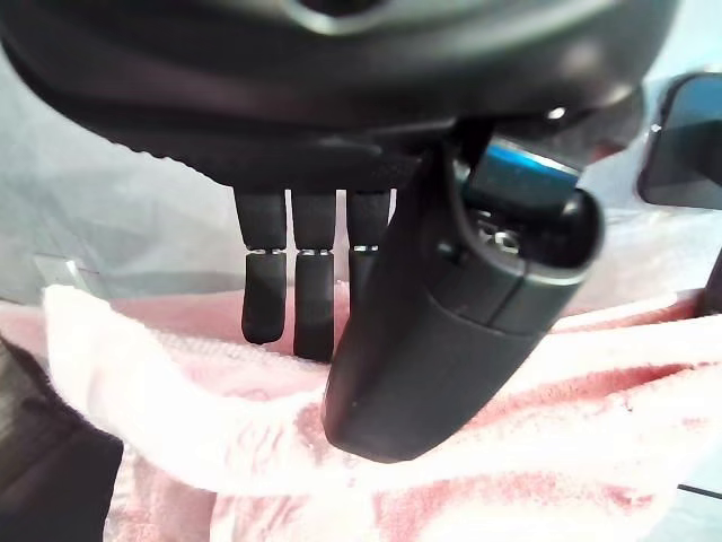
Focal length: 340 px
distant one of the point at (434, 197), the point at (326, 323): The point at (326, 323)
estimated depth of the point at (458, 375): 6.1 cm
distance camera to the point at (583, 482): 15.0 cm
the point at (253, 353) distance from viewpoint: 14.7 cm
